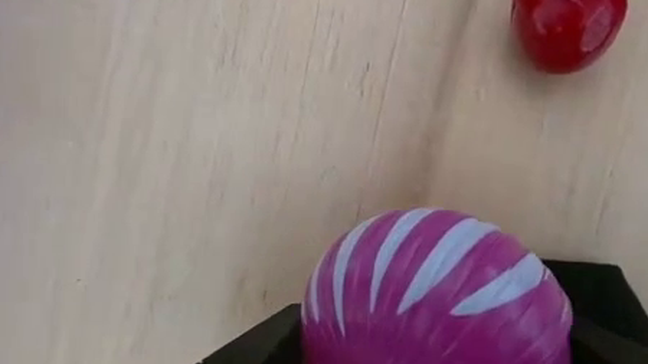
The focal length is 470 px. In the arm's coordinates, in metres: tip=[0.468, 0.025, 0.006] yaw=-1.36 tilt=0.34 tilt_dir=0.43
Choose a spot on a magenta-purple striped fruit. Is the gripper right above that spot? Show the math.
Magenta-purple striped fruit: pixel (438, 346)
Going straight down, the gripper lands at: (427, 323)
Offset right in the picture ~ 0.001 m
Offset up in the picture ~ 0.002 m
Picture right, in the arm's axes = (cos(yaw), sin(yaw)) = (cos(-1.36), sin(-1.36)) = (0.209, -0.978)
Picture up, in the arm's axes = (-sin(yaw), cos(yaw)) = (0.978, 0.209)
Move = offset right * picture right + offset up * picture up = 0.001 * (0.209, -0.978) + 0.002 * (0.978, 0.209) = (0.002, -0.001) m
Goal = tip + move = (0.468, 0.025) + (0.002, -0.001) = (0.470, 0.024) m
Distance to move = sqrt(0.002**2 + (-0.001)**2) = 0.002 m
Lined up (within 0.02 m)? 0.002 < 0.02, so yes
